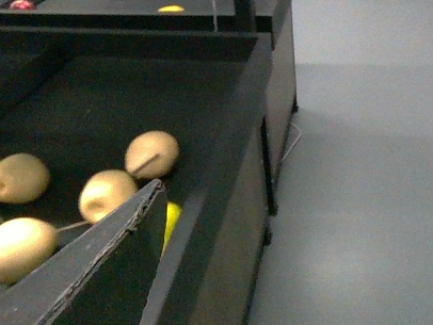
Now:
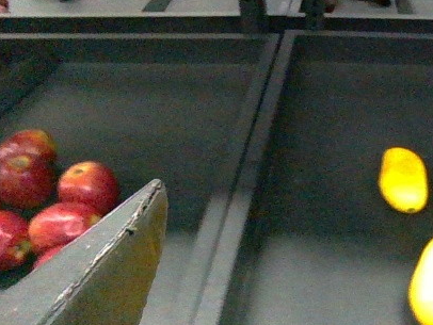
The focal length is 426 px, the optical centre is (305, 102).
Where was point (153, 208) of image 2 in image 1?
on the gripper
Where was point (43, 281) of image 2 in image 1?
on the gripper
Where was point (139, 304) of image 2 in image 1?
on the gripper
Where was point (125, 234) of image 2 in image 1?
on the gripper
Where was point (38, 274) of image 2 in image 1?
on the gripper
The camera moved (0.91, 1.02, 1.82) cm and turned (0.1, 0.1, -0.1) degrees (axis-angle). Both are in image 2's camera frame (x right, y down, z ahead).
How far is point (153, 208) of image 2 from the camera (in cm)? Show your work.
Match in image 1: it moves with the camera, so can't triangulate
Estimated depth ≈ 9.0 cm
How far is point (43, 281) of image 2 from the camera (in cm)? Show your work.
Match in image 1: it moves with the camera, so can't triangulate
Estimated depth ≈ 6.7 cm
